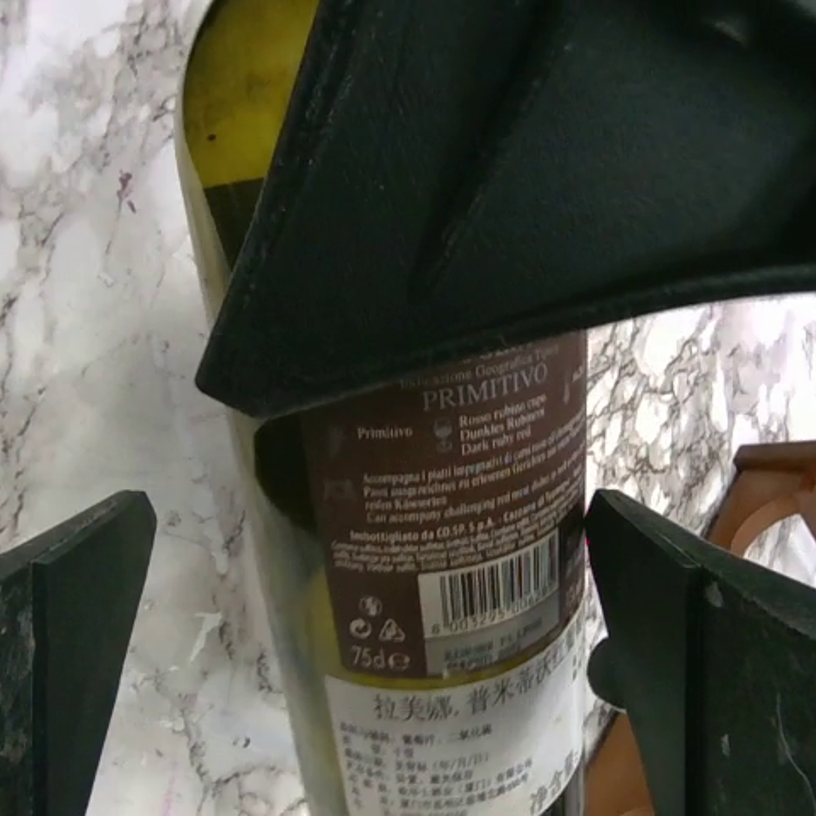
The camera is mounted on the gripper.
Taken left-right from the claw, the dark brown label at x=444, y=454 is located 1.3cm right.
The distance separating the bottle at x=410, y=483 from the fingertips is 3.0cm.
